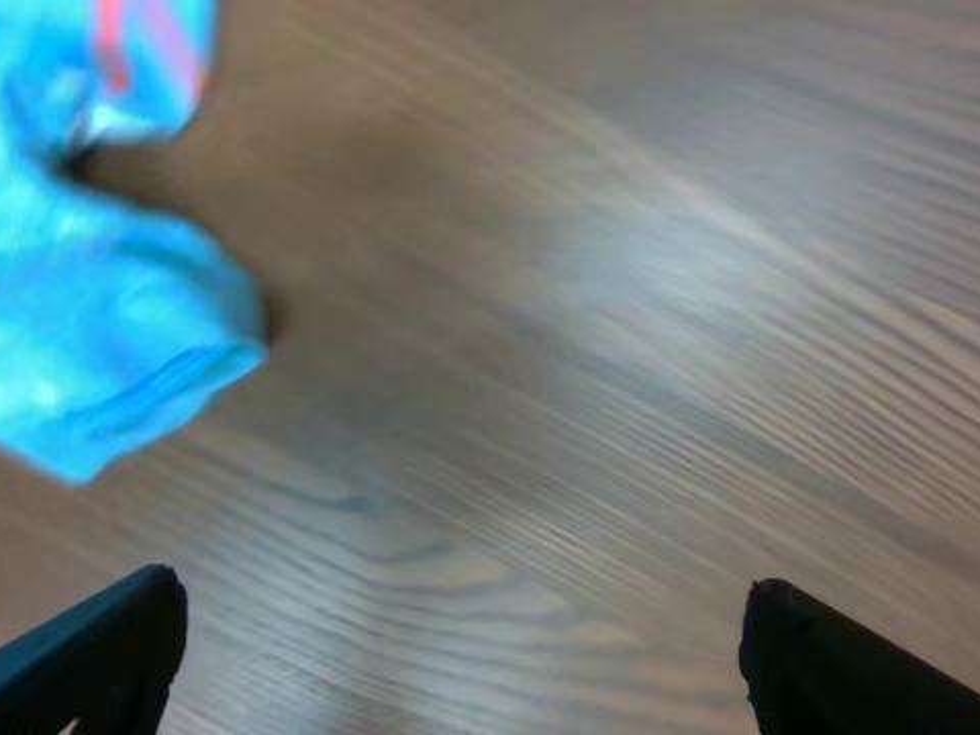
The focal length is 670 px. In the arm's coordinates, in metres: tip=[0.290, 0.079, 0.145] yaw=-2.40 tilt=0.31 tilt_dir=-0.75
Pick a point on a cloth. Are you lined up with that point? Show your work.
Cloth: at (37, 315)
Where the gripper would land: (475, 397)
Error right in the picture ≈ -0.149 m
Error up in the picture ≈ 0.031 m
Picture right, in the arm's axes = (cos(yaw), sin(yaw)) = (cos(-2.40), sin(-2.40)) = (-0.737, -0.675)
Picture up, in the arm's axes = (-sin(yaw), cos(yaw)) = (0.675, -0.737)
Move = error right × picture right + error up × picture up = -0.149 × (-0.737, -0.675) + 0.031 × (0.675, -0.737) = (0.131, 0.078) m
Target = tip + move = (0.290, 0.079) + (0.131, 0.078) = (0.421, 0.157) m
Distance to move = √(0.131² + 0.078²) = 0.152 m
Lined up (within 0.02 m)? 0.152 ≥ 0.02, so no
